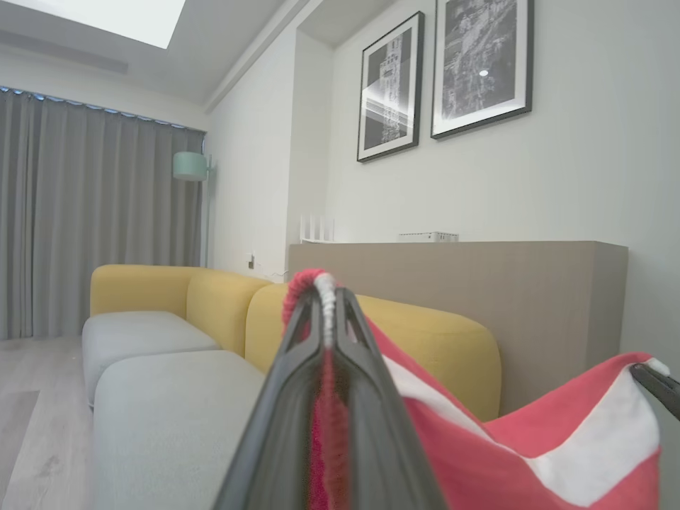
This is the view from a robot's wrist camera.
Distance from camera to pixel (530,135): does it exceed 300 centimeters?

no

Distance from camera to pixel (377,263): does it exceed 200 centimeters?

no

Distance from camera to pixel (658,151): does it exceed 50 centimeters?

yes

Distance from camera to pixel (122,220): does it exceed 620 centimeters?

no

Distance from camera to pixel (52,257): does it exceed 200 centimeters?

yes

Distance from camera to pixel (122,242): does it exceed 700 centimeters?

no

